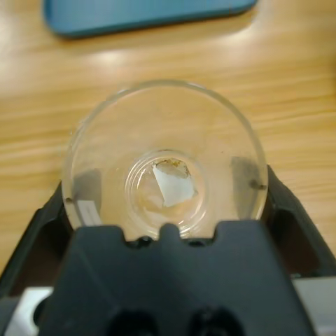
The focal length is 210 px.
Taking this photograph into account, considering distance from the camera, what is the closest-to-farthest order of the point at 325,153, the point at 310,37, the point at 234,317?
1. the point at 234,317
2. the point at 325,153
3. the point at 310,37

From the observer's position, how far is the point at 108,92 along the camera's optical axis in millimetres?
220

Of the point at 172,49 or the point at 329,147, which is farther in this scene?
the point at 172,49

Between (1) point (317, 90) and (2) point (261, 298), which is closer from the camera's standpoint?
(2) point (261, 298)

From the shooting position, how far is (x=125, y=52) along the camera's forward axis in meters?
0.229

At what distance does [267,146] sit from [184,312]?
18.9 centimetres

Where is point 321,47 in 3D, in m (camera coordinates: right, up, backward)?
(0.155, 0.122, -0.215)

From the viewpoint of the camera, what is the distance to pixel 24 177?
20.6cm

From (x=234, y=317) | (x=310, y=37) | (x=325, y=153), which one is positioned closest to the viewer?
(x=234, y=317)

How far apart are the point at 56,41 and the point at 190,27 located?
0.149 metres

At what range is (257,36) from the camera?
222 mm

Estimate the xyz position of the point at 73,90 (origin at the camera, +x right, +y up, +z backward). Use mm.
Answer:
(-99, 82, -224)

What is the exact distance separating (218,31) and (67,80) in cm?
16.7

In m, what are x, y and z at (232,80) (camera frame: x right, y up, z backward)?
(0.065, 0.087, -0.214)

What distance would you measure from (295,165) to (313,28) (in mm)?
148

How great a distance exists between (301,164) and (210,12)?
177 mm

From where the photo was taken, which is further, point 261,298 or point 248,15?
point 248,15

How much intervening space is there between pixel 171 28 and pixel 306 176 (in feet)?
0.664

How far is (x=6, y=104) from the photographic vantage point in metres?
0.226

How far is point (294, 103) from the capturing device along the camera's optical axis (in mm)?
205

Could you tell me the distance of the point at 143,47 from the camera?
229 mm

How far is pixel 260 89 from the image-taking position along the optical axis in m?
0.210

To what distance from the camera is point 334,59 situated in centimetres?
21.1
